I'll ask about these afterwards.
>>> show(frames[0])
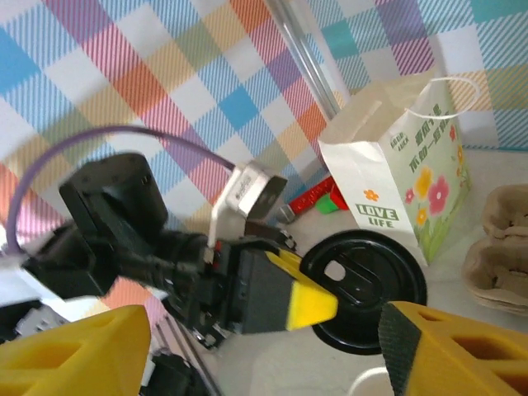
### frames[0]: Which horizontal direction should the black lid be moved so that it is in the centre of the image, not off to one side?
Left.

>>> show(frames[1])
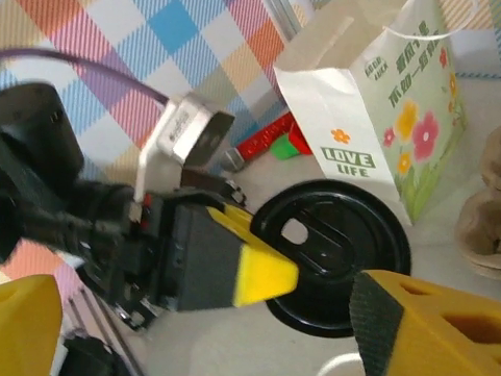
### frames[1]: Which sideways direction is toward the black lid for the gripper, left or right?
Right.

